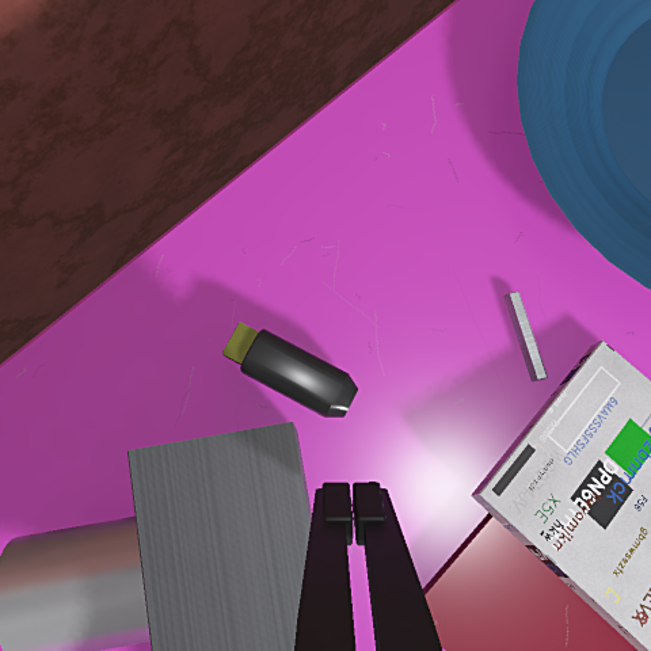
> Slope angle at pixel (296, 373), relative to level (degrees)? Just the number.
0
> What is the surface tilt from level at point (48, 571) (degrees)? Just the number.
26
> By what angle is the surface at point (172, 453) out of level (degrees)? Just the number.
0
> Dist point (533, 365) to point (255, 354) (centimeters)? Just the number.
10.5
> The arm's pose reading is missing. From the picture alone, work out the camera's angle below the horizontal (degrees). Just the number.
79
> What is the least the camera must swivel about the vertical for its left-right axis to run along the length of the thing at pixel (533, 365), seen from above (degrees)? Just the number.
75
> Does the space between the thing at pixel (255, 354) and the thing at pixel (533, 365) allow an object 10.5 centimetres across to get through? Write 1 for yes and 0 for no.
0
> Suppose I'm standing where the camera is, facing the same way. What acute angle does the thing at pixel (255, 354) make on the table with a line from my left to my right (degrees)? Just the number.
28
